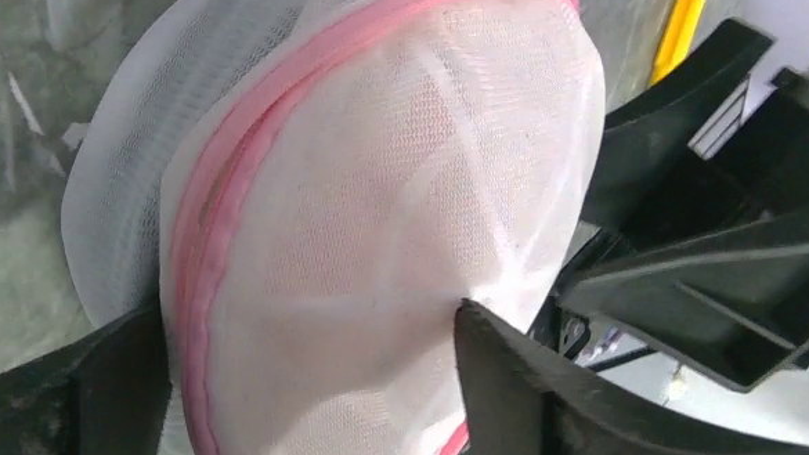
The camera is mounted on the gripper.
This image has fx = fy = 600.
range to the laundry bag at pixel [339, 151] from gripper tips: 0.049 m
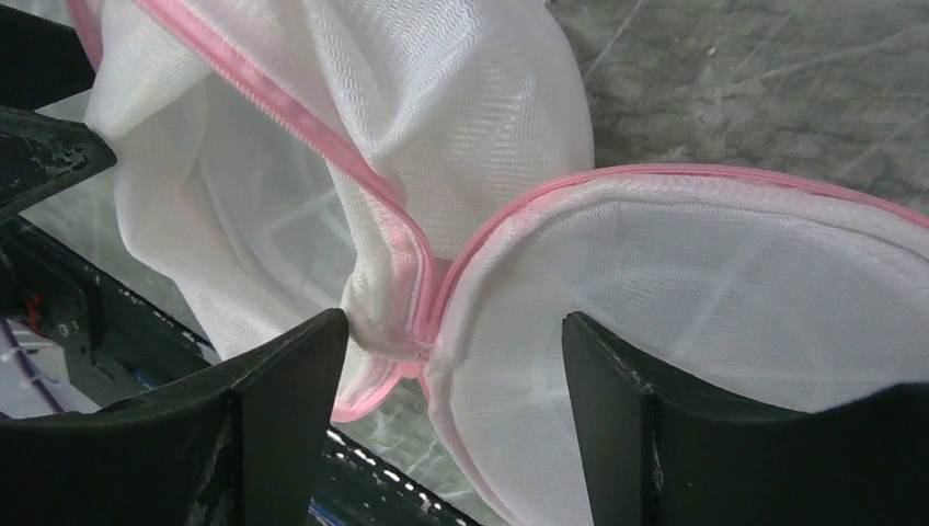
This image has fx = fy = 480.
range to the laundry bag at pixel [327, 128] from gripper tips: 0.071 m
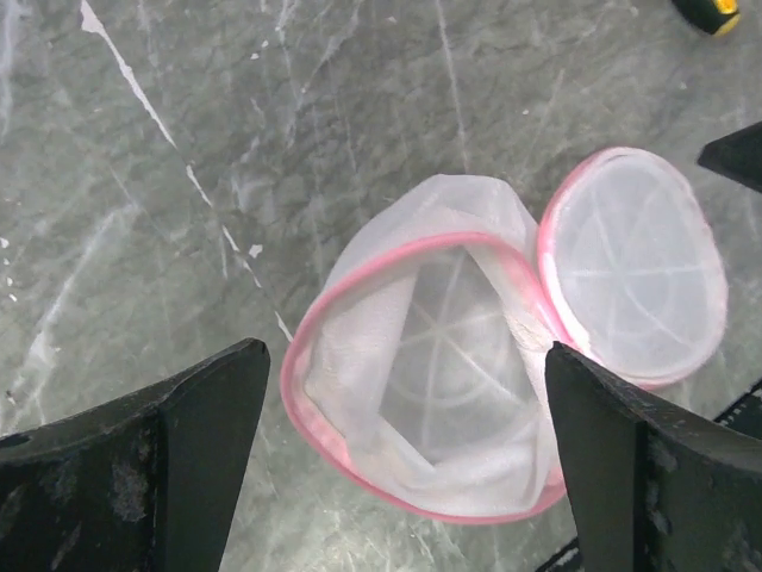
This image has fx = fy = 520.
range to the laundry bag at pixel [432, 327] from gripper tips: 0.169 m
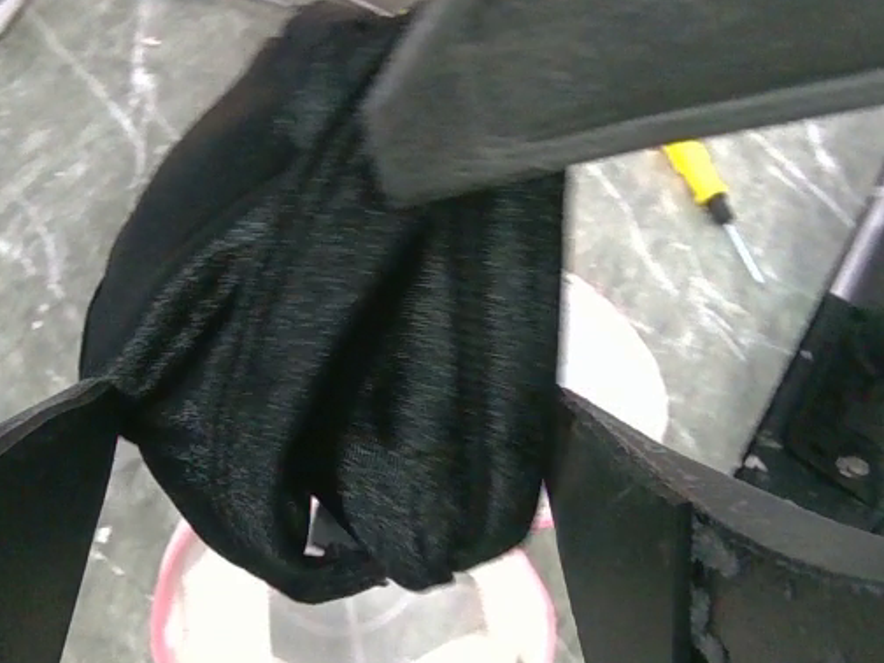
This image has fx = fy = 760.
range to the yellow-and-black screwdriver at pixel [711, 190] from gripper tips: 0.423 m
